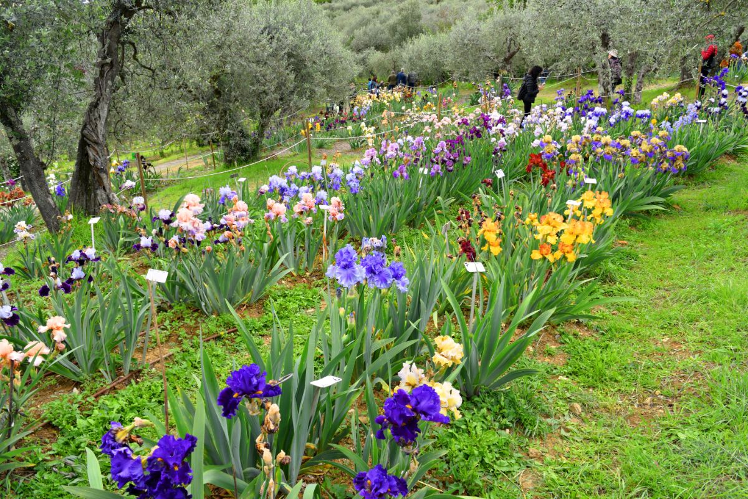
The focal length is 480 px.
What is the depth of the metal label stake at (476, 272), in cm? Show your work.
Edge pixels: (467, 261), (471, 329)
True size ~ 31.5 cm
Size in pixels = sqrt((471 - 467)**2 + (329 - 261)**2) = 68 px
Depth = focal length * true size / size in pixels = 480 * 31.5 / 68 = 222.4 cm
